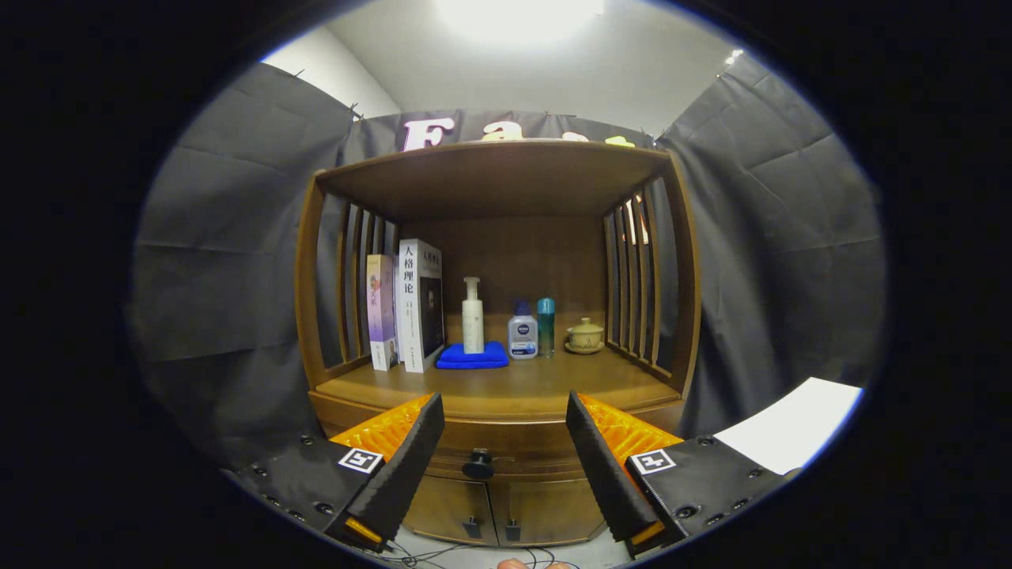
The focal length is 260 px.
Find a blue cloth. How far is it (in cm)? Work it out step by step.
Location: (455, 360)
Endpoints: (439, 358), (505, 354)
Apparent size = sqrt((505 - 439)**2 + (358 - 354)**2) = 66 px
Physical size ~ 12.4 cm
Distance = focal length * physical size / apparent size = 260 * 12.4 / 66 = 48.8 cm
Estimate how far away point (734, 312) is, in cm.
76.8
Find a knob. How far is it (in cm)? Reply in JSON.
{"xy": [476, 469], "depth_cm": 23.2}
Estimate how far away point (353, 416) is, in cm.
27.3
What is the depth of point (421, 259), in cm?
44.0
